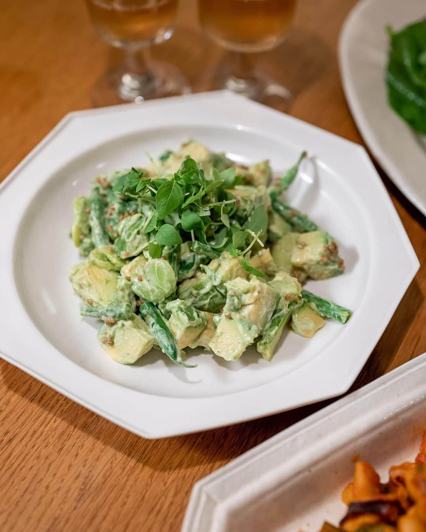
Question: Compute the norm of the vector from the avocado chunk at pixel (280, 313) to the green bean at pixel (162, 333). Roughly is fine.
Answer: Best guess: 7 centimeters.

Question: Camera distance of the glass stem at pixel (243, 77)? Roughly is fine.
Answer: The camera is 67 centimeters from the glass stem at pixel (243, 77).

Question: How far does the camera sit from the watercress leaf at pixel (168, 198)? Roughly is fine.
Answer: Approximately 45 centimeters.

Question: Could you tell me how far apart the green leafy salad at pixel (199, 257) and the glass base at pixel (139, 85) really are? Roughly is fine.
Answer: Close to 24 centimeters.

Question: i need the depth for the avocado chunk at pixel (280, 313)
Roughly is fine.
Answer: Roughly 45 centimeters from the viewpoint.

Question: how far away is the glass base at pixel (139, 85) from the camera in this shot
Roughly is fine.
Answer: It's 65 centimeters away.

